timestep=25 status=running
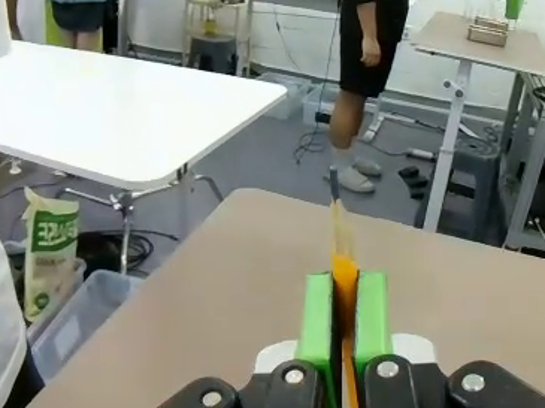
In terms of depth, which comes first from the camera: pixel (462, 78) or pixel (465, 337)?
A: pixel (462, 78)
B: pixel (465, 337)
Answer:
B: pixel (465, 337)
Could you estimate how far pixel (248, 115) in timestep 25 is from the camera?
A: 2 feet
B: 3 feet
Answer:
B: 3 feet
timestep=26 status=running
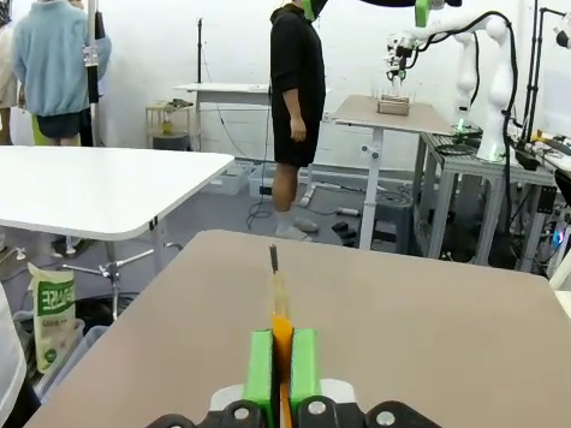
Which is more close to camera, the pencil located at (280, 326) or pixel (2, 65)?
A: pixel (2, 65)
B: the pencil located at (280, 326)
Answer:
B: the pencil located at (280, 326)
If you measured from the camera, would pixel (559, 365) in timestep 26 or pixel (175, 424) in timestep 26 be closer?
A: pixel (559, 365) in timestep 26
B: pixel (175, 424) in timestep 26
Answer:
B: pixel (175, 424) in timestep 26
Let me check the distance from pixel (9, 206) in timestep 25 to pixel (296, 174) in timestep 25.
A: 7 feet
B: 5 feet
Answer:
B: 5 feet
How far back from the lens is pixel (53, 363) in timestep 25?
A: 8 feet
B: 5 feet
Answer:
B: 5 feet
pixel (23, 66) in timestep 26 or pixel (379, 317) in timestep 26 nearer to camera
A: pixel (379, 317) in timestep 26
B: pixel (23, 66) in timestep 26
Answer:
A: pixel (379, 317) in timestep 26
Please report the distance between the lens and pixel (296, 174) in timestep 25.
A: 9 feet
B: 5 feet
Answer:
A: 9 feet
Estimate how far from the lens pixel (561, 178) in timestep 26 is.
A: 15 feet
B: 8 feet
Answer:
B: 8 feet
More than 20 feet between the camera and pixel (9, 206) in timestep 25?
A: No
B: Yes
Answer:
A: No
